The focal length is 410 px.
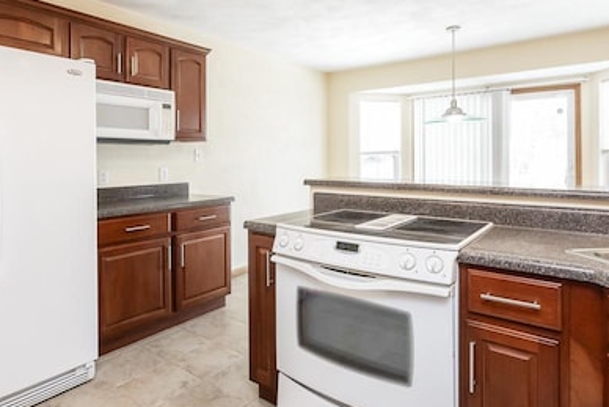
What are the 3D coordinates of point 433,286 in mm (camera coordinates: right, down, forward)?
(436, 271, 1429)

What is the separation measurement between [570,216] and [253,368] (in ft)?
5.39

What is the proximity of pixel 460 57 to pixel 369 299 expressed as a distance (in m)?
3.90

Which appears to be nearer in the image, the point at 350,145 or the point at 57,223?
the point at 57,223

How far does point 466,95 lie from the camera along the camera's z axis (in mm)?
5119

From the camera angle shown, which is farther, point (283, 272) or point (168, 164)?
point (168, 164)

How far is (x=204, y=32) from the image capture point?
12.0ft

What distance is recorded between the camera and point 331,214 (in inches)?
83.7

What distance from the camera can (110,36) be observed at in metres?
2.61

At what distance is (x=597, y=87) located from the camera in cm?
440

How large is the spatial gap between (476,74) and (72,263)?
14.0 ft

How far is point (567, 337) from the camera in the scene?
1.32 m

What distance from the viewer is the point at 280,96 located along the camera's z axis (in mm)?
4716

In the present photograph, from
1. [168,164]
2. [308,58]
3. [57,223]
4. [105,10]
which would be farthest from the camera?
[308,58]

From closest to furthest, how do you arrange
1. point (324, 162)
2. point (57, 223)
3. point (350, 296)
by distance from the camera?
1. point (350, 296)
2. point (57, 223)
3. point (324, 162)

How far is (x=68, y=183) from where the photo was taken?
2.11 meters

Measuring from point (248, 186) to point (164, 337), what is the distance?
1.88 m

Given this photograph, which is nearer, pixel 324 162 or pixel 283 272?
pixel 283 272

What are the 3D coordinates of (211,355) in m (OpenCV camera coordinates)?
(-0.59, 0.94, 2.67)

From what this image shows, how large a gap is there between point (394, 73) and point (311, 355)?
162 inches

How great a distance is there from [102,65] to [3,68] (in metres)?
0.86

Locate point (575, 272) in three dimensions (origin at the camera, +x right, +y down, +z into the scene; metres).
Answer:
(0.81, 0.20, 1.27)

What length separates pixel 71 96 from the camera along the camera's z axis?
2.06 meters
